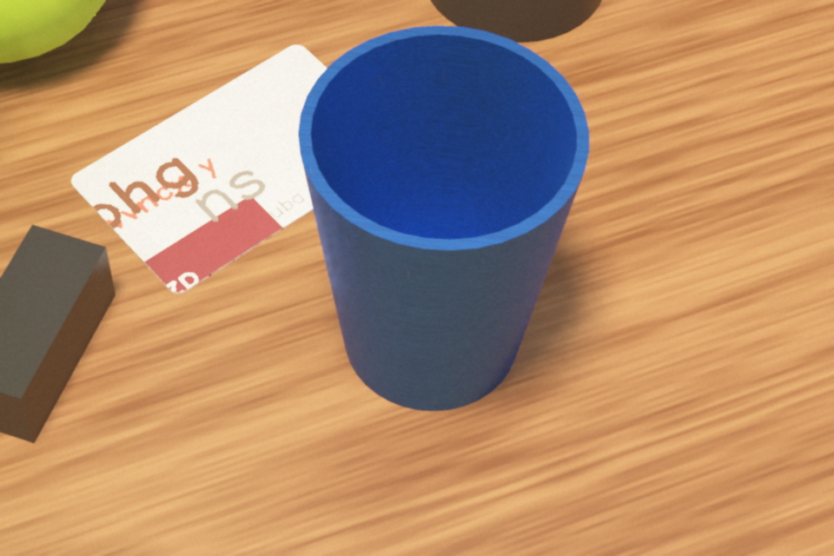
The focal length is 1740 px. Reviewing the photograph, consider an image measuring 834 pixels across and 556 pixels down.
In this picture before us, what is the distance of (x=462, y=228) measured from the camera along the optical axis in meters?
0.476

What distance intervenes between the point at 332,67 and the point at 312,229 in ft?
0.293

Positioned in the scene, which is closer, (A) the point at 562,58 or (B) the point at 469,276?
(B) the point at 469,276

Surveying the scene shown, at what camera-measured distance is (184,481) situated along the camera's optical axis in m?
0.452

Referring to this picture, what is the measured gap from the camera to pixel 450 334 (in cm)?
42.7

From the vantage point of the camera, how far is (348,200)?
451 millimetres

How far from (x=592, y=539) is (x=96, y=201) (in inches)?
6.85

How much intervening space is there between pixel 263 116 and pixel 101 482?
130mm

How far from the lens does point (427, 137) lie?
45.2 centimetres

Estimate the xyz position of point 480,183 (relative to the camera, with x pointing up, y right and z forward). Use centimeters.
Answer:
(2.5, 1.7, 46.1)

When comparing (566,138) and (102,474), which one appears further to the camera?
(102,474)

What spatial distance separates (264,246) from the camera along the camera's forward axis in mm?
497

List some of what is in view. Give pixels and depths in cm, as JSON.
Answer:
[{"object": "card", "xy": [210, 175], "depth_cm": 51.0}]

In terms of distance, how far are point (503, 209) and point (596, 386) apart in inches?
2.18

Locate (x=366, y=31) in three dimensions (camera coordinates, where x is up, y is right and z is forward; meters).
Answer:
(0.077, -0.016, 0.546)

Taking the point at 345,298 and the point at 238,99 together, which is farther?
the point at 238,99

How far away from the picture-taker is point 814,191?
514mm

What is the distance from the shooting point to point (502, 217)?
0.464 metres
